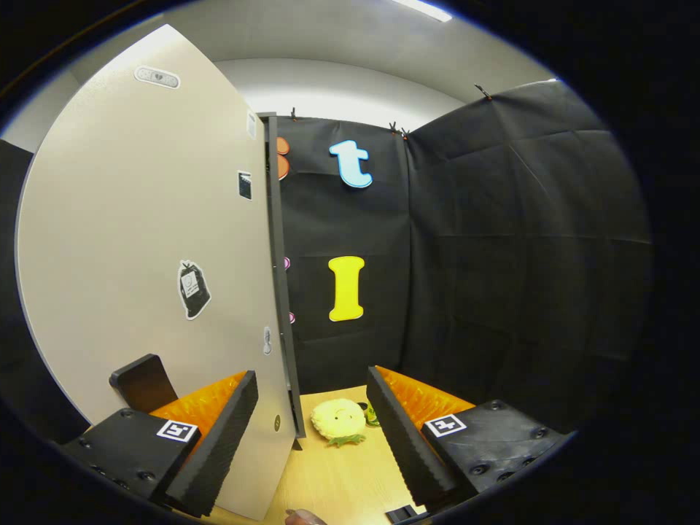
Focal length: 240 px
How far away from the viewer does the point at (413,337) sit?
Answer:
44.4 inches
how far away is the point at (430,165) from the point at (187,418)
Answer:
46.9 inches
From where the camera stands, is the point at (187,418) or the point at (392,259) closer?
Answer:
the point at (187,418)
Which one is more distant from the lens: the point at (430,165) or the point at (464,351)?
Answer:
the point at (430,165)
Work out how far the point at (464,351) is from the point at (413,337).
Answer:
12.6 inches
